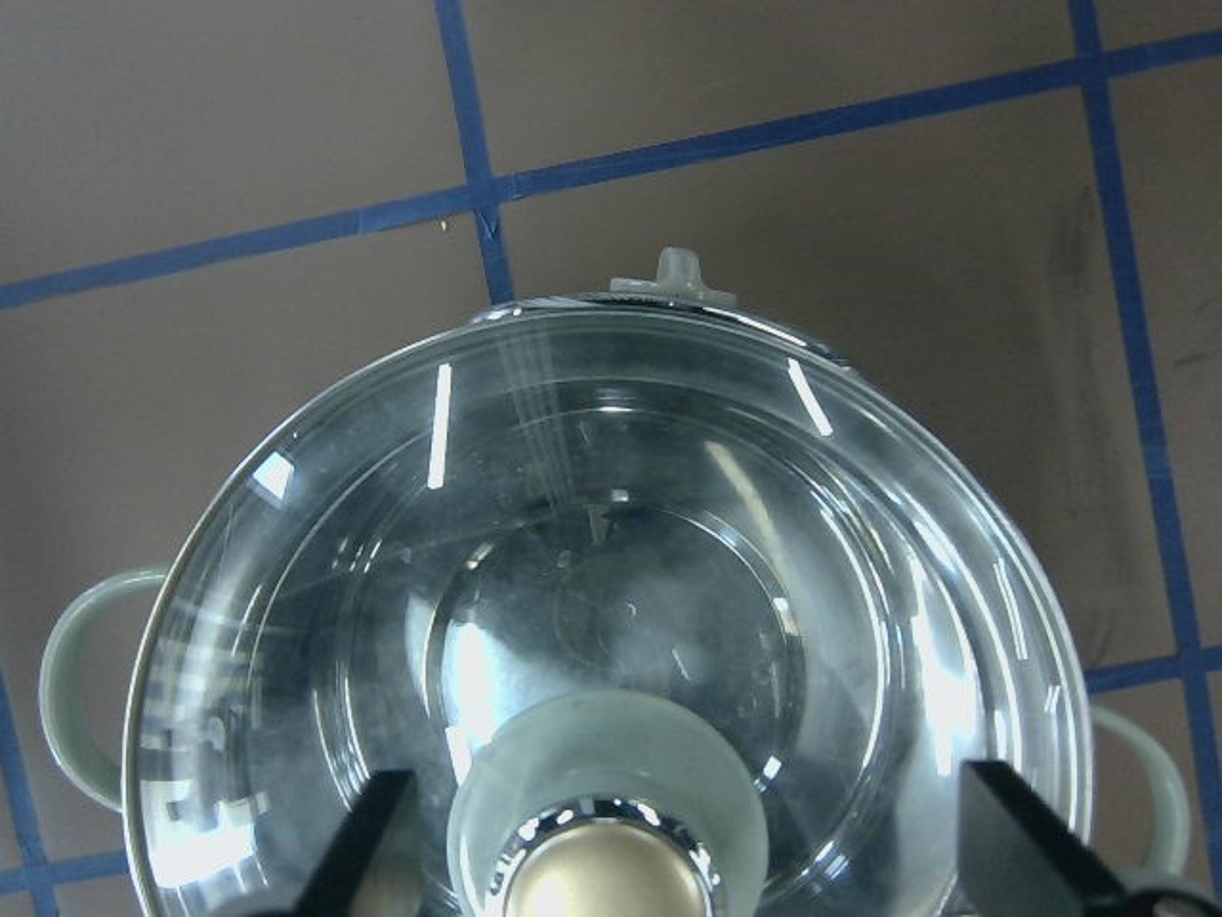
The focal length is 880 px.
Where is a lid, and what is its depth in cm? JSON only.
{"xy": [569, 495], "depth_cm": 29.8}
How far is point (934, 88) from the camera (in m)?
0.342
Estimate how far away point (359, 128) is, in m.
0.349
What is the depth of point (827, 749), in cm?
28.6
